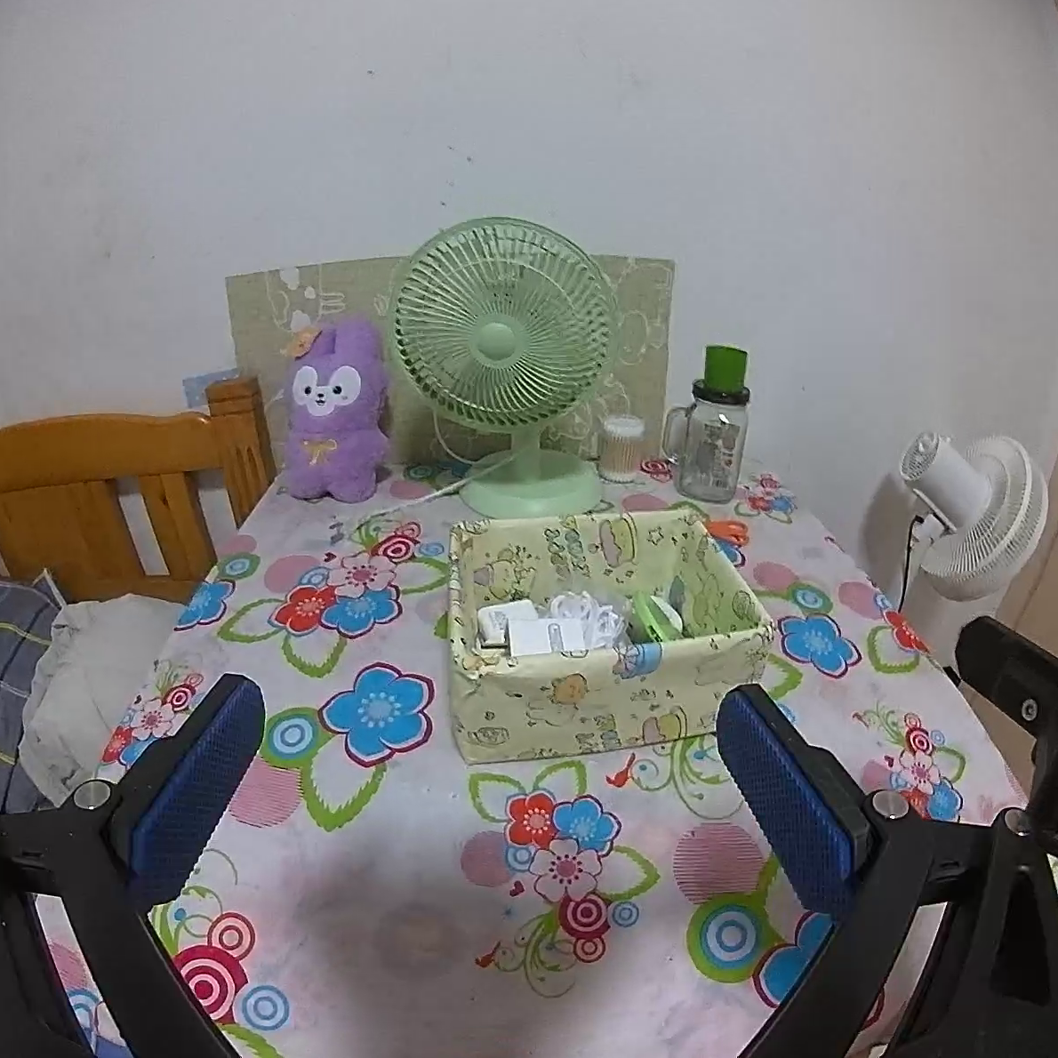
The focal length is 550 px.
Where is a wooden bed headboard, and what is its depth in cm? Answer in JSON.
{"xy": [44, 482], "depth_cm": 70.5}
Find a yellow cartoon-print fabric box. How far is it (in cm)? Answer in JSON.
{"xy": [626, 694], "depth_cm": 30.1}
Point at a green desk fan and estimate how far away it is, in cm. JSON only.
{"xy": [503, 317], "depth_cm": 46.0}
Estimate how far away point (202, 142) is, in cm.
51.9
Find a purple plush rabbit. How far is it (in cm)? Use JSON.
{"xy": [335, 450], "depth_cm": 63.4}
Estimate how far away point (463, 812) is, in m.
0.303
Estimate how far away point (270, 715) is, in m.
0.370
